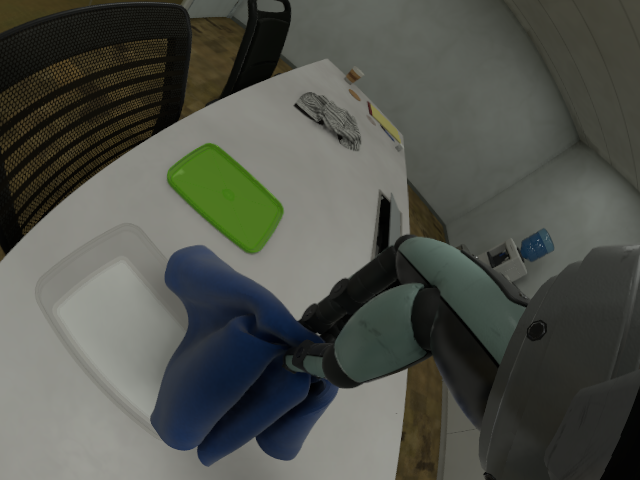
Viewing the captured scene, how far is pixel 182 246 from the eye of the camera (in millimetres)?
397

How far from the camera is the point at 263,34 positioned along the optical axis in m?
0.74

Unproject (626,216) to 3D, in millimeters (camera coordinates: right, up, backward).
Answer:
(3176, 243, -1680)

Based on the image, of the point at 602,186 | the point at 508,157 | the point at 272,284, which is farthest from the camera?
the point at 508,157

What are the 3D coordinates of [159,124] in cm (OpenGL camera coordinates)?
(-35.8, 25.8, -52.5)

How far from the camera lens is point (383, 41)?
2.78 m

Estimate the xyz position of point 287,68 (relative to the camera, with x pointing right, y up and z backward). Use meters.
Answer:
(-0.412, 2.176, -3.127)

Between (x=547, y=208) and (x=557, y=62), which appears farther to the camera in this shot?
(x=547, y=208)

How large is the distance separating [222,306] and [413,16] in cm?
372.0

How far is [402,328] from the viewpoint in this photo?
0.07m

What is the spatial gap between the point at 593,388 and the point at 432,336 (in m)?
0.05

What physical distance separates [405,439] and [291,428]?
6.252 ft

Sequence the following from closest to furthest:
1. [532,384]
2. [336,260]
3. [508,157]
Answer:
[532,384], [336,260], [508,157]

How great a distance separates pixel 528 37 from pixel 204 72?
3694 millimetres

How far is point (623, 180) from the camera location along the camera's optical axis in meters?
1.84

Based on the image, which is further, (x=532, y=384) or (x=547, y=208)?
(x=547, y=208)

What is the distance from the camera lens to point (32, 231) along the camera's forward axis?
0.23 meters

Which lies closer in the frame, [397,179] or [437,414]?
[397,179]

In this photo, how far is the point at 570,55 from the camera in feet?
5.25

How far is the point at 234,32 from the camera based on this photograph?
2699 mm

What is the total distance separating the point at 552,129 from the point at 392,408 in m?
4.26

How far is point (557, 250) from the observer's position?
91.33 inches

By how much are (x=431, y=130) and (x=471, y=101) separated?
690 millimetres
